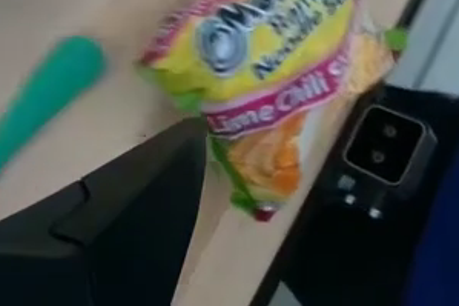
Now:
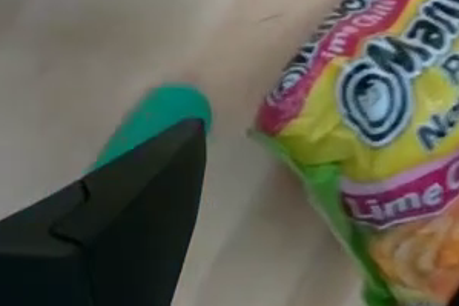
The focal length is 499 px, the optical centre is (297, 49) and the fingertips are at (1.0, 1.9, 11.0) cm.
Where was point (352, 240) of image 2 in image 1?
[215, 151]
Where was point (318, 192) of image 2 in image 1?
[185, 113]
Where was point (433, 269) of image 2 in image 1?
[274, 171]
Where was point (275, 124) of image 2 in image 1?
[150, 62]
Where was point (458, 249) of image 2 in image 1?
[290, 155]
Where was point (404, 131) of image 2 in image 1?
[242, 67]
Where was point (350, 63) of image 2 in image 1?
[205, 21]
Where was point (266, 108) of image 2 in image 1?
[145, 53]
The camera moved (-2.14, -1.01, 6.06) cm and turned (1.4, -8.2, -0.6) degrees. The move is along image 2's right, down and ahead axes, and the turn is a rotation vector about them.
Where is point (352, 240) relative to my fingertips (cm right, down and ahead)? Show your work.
In image 1: (215, 151)
Lens distortion: small
With the camera's turn undone = (215, 151) rotated by (-1.4, 8.2, 0.6) degrees = (286, 162)
Disparity in y = 162 - 240 = -78 px
Pixels from centre = 162 - 49 = 113 px
Depth = (focal length * move down - pixels from centre * move ahead) / disparity = (499 * (-1.01) - 113 * 6.06) / (-78) = (-503.99 - 684.78) / (-78) = -1188.77 / (-78) = 15.2 cm
Right of the camera = (x - centre x) * depth / focal length = (352 - 297) * 15.2 / 499 = 1.7 cm
Down from the camera = (y - centre y) * depth / focal length = (240 - 49) * 15.2 / 499 = 5.8 cm
From the fingertips = (right, down, depth) - fingertips = (1.7, 5.8, 15.2) - (1.0, 1.9, 11.0) = (0.7, 3.9, 4.2) cm
Would the fingertips close on that exact spot? no
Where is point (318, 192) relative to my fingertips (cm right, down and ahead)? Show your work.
In image 1: (185, 113)
Lens distortion: small
With the camera's turn undone = (185, 113) rotated by (-1.4, 8.2, 0.6) degrees = (257, 123)
Disparity in y = 123 - 192 = -69 px
Pixels from centre = 123 - 49 = 74 px
Depth = (focal length * move down - pixels from centre * move ahead) / disparity = (499 * (-1.01) - 74 * 6.06) / (-69) = (-503.99 - 448.44) / (-69) = -952.43 / (-69) = 13.8 cm
Right of the camera = (x - centre x) * depth / focal length = (318 - 297) * 13.8 / 499 = 0.6 cm
Down from the camera = (y - centre y) * depth / focal length = (192 - 49) * 13.8 / 499 = 4.0 cm
From the fingertips = (right, down, depth) - fingertips = (0.6, 4.0, 13.8) - (1.0, 1.9, 11.0) = (-0.4, 2.1, 2.8) cm
Would the fingertips close on that exact spot? no
